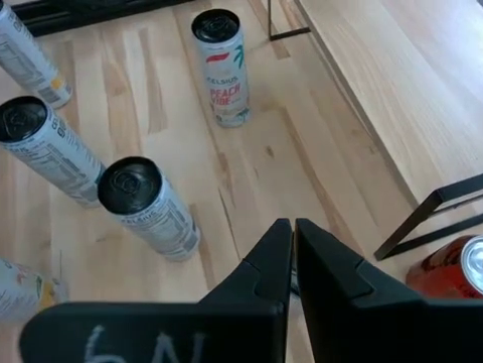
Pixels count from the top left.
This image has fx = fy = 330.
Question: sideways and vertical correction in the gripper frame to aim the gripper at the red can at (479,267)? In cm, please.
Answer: Aligning the claw with the red can at (479,267) in gripper coordinates takes 17.0 cm to the right and 11.1 cm down.

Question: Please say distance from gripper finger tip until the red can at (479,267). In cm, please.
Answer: The red can at (479,267) sits 24.5 cm from the gripper's fingertips.

